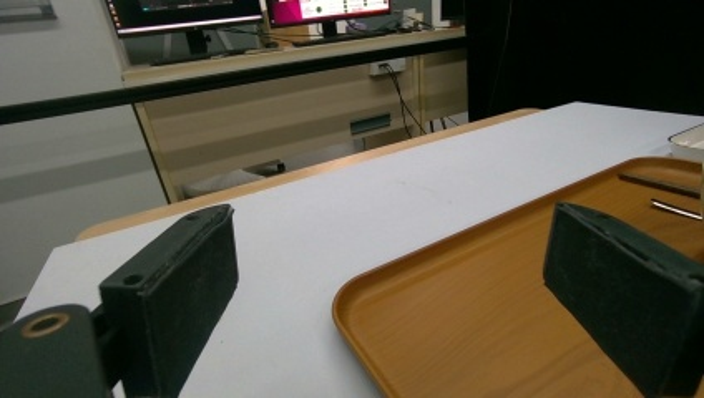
What distance is the white table seen at (349, 218) from the camera at?
350 mm
What distance is the surface at (339, 256) from the camera at?
293 mm
What distance is the surface at (532, 287) from the camera at?
229 mm
What distance is the surface at (630, 291) from the camera at?
67 mm
What distance is the surface at (34, 35) from the camera at?
1024 mm
What distance is the surface at (508, 209) from the camera at?
328 mm
